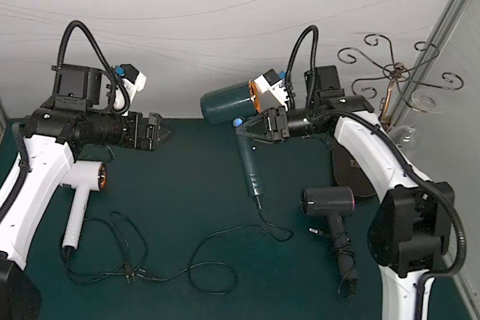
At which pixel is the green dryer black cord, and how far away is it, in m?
(141, 280), 0.914 m
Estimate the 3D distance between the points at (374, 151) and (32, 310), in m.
0.542
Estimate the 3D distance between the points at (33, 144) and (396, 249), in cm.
53.0
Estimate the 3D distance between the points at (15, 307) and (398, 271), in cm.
51.7
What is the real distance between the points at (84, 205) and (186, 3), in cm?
54.8
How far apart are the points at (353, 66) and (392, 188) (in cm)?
41.0
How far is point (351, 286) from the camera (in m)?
0.889
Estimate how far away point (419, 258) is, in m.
0.598
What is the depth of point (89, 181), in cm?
103.9
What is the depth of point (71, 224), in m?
0.982
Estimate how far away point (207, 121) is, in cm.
85.7
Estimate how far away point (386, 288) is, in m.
0.635
